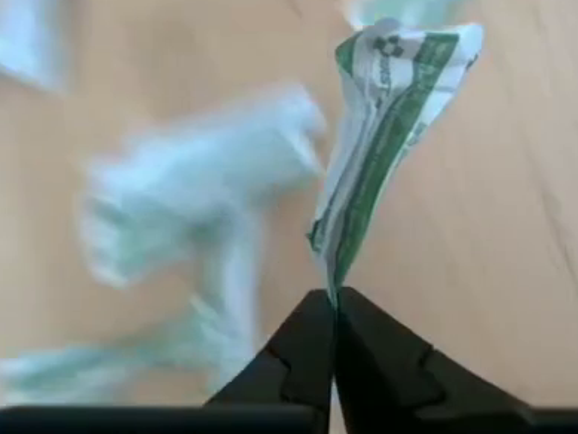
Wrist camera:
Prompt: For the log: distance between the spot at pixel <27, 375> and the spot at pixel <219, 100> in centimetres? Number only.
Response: 12.3

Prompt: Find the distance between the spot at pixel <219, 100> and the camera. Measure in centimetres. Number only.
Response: 17.6

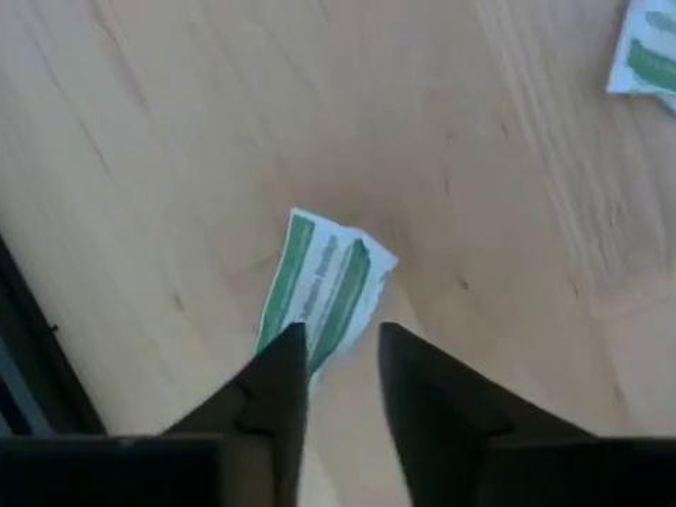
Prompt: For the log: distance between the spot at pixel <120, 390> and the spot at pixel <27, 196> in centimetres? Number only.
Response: 6.9

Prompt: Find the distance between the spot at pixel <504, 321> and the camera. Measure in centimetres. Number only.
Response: 13.9

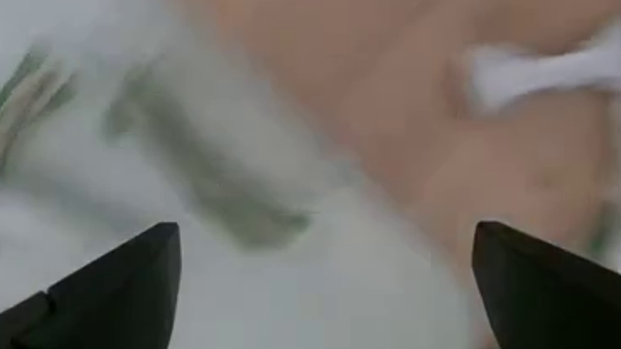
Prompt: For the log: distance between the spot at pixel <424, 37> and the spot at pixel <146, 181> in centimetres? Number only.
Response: 11.2

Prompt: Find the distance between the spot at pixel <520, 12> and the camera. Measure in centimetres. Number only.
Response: 20.8

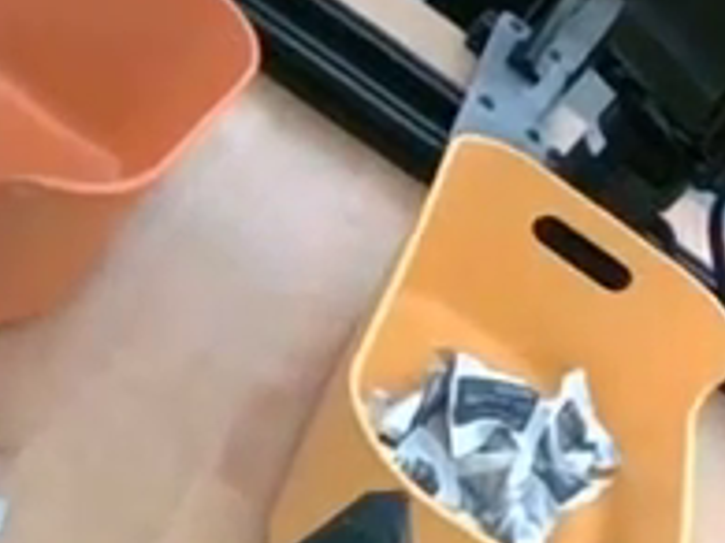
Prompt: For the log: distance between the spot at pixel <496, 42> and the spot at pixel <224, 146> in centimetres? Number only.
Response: 22.8

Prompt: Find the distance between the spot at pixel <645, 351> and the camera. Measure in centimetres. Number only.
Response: 48.3

